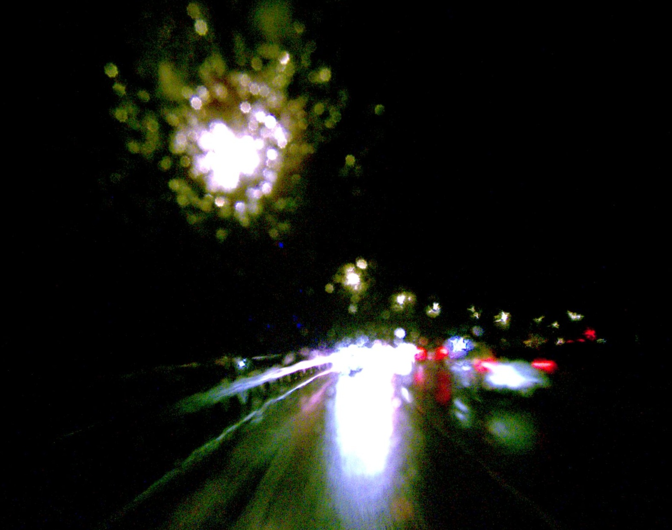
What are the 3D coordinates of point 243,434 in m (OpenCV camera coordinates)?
(-1.75, 3.14, 7.35)

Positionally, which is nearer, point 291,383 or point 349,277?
point 291,383

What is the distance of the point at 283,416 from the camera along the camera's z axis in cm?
924

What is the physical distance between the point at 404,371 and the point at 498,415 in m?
13.4

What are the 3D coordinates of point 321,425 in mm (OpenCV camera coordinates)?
(-307, 3308, 8207)

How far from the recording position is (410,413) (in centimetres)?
939

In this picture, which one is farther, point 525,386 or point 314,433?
point 525,386

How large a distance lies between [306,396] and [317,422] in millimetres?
4548

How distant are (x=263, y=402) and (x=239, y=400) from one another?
1.11 metres

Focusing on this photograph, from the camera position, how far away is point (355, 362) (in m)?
22.0

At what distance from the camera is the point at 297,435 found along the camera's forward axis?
7.38 meters

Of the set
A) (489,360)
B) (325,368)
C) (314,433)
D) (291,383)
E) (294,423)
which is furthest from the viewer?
(325,368)

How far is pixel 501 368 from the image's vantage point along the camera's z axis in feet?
29.6

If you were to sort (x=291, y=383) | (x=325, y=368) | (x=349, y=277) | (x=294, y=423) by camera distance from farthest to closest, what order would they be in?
(x=349, y=277)
(x=325, y=368)
(x=291, y=383)
(x=294, y=423)

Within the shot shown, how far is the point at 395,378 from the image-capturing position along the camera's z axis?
60.6 feet

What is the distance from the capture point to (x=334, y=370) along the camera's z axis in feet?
78.4

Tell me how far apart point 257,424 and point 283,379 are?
8789 mm

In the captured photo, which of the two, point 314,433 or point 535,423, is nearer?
point 314,433

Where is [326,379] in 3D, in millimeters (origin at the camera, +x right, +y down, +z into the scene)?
(-445, 5305, 19012)

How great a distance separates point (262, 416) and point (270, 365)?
14880 millimetres

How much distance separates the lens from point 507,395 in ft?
28.9

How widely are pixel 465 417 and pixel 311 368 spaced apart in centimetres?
1438

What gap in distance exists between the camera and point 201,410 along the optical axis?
7.28 metres
